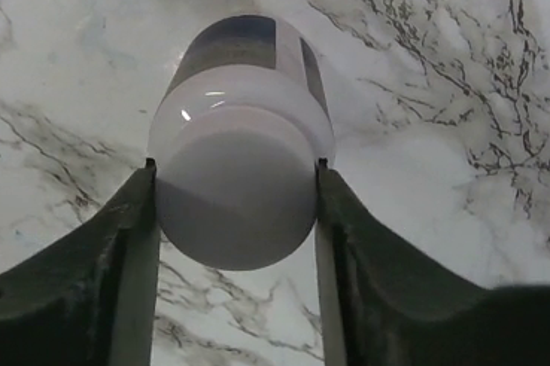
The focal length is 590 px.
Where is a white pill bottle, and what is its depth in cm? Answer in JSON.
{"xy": [239, 137], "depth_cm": 13.1}
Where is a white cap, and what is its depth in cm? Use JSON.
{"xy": [236, 182], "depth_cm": 13.4}
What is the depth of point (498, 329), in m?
0.04
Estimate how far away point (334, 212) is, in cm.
11.0
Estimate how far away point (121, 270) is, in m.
0.09
